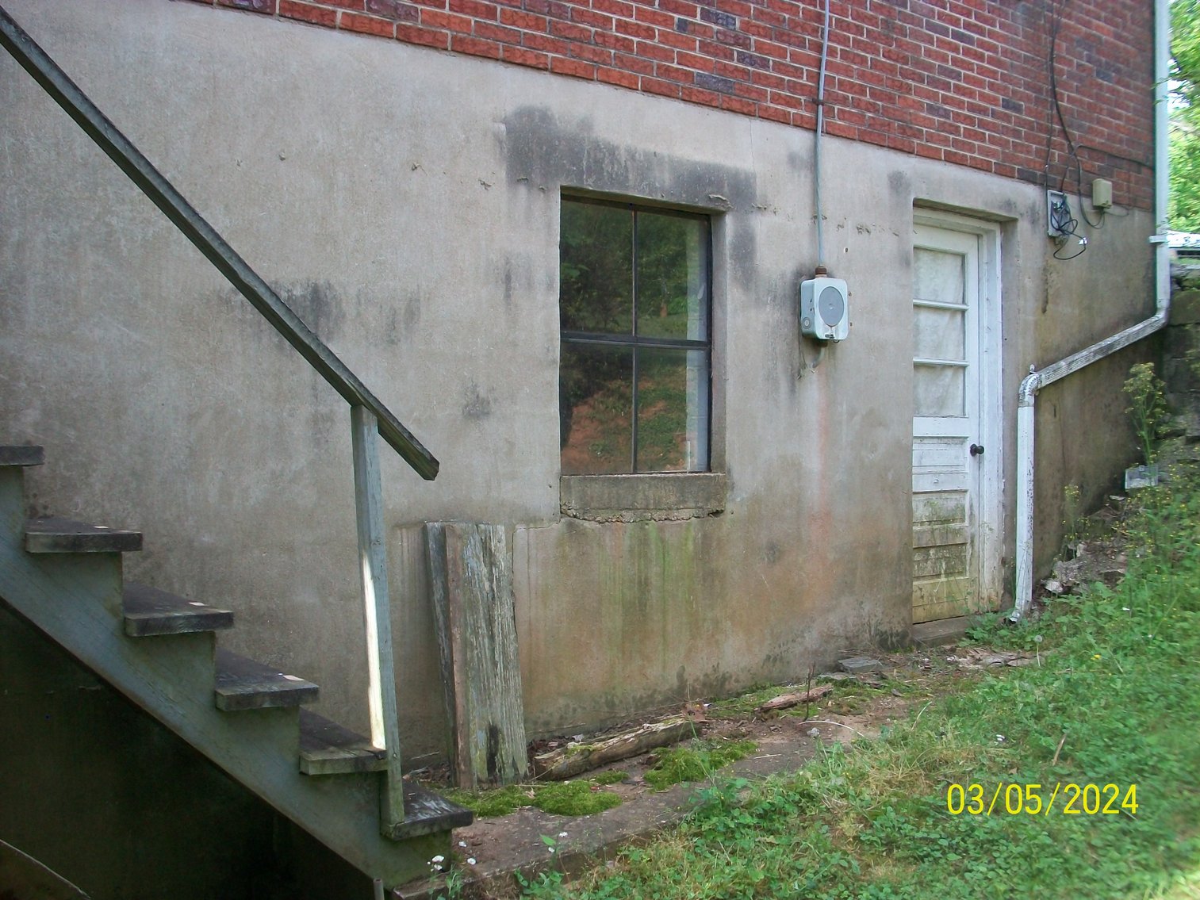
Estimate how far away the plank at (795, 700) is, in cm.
460.6
